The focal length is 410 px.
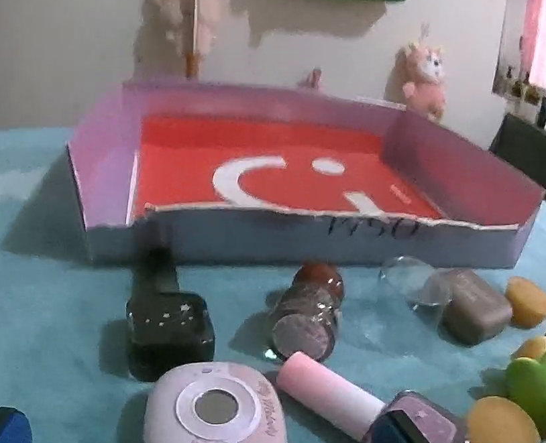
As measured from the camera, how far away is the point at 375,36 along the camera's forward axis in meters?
1.232

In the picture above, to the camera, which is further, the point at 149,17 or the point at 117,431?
the point at 149,17

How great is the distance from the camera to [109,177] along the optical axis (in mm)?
270

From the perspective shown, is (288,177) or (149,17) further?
(149,17)

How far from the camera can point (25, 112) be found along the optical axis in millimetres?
1161

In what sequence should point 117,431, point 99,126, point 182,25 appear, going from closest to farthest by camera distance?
1. point 117,431
2. point 99,126
3. point 182,25

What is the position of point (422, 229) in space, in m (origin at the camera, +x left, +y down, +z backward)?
(-0.090, 0.002, -0.237)

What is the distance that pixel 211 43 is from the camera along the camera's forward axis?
3.611 feet

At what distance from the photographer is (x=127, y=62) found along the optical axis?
3.805 feet

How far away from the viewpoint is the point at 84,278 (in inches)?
7.83

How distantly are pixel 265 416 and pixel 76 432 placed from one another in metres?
0.068

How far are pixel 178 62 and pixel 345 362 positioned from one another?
119.7 cm

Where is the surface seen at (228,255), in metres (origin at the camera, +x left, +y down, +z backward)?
(0.024, 0.018, -0.222)

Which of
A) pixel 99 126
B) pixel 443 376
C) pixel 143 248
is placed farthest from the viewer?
pixel 99 126

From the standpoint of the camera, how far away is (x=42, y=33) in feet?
3.470

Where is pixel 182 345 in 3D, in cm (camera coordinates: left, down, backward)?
(3.3, 4.6, -14.6)

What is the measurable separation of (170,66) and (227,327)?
1.171 m

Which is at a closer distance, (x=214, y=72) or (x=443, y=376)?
(x=443, y=376)

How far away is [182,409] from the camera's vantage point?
0.114m

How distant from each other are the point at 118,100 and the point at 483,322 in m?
0.326

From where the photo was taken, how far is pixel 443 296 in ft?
0.595

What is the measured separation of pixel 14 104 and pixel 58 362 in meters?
1.326

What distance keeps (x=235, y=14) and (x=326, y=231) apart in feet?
3.683
